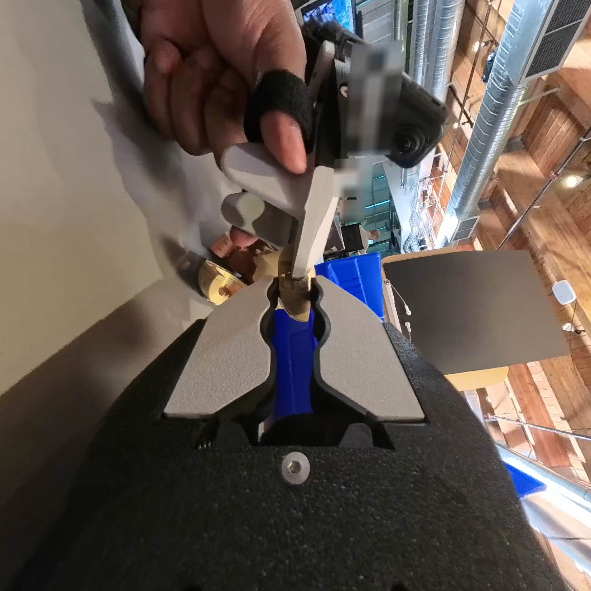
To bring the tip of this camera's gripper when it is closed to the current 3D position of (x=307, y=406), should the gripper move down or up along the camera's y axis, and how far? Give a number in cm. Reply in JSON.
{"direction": "down", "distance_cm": 10.3}

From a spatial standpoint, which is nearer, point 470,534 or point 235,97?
point 470,534

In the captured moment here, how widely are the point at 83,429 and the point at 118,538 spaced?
0.232 feet

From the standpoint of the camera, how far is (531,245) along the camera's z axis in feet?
12.317

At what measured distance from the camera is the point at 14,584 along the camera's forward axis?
0.223 feet

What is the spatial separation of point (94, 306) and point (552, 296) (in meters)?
5.093

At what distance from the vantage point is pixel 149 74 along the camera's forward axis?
13.1 cm

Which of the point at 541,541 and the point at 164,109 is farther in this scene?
the point at 541,541

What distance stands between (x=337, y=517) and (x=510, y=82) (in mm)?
3657

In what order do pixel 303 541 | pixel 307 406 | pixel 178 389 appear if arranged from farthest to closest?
pixel 307 406 > pixel 178 389 > pixel 303 541

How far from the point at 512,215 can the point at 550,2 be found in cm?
293.1

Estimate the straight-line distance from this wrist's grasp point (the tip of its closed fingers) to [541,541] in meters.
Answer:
6.866

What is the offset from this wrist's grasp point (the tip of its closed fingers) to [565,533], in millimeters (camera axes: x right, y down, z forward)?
(3346, 2958, 2927)

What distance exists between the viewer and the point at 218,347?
0.082 m

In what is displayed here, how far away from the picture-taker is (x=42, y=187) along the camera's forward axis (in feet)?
0.311

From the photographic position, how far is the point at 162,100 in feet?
0.448

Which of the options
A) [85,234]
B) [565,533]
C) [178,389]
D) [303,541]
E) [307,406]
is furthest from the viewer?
[565,533]

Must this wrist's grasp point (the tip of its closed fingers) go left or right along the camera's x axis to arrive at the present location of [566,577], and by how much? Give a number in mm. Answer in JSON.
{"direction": "right", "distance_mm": 4071}

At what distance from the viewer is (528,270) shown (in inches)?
25.91

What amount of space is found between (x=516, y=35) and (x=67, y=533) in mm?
3567

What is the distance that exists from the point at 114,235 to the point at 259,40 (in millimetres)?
115

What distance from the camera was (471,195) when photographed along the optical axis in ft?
11.907

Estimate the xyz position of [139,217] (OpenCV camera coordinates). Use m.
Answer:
(-0.085, -0.043, 0.136)

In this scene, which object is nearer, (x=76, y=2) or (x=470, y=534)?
(x=470, y=534)

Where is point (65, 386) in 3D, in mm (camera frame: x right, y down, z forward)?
(-82, 32, 89)

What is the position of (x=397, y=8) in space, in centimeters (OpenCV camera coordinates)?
(201.7, -565.7, 488.7)

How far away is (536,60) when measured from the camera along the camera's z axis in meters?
2.042
